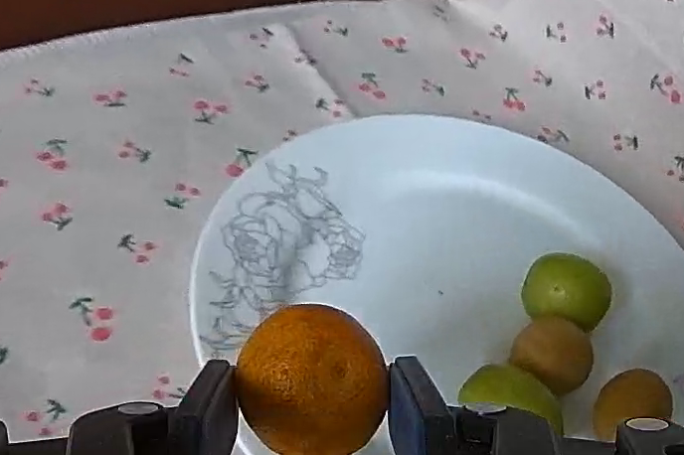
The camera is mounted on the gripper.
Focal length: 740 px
A robot reported the orange at (308, 374) as the more distant object compared with the green fruit at (563, 284). Was that report accurate? -> no
If the camera may only move in a straight line, which of the green fruit at (563, 284) or the orange at (308, 374) is the longer trip to bump? -> the green fruit
If you numbered the orange at (308, 374) and the green fruit at (563, 284) from right to left, which would get number 1: the green fruit at (563, 284) or the orange at (308, 374)? -> the green fruit
If the gripper were lined up over the orange at (308, 374) but meant to reach the green fruit at (563, 284), which way should it shift in the image, left or right? -> right
